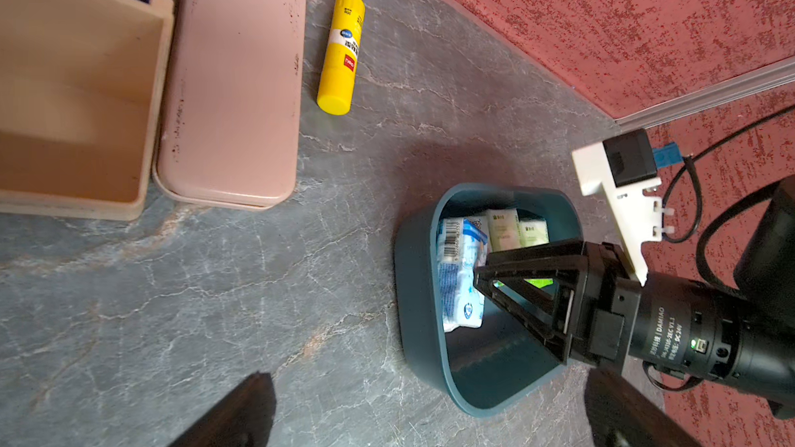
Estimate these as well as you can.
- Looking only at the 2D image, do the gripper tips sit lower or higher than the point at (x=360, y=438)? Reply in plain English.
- In the 2D image, the gripper tips appear higher than the point at (x=360, y=438).
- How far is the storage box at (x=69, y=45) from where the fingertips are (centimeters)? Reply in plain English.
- I'd put it at 18.6 centimeters.
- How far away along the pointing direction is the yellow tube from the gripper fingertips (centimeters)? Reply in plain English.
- About 20.5 centimeters.
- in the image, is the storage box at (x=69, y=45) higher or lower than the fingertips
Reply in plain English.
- The storage box at (x=69, y=45) is higher in the image.
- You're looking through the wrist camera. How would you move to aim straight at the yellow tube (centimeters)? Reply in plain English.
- 7.1 centimeters left and 5.4 centimeters up.
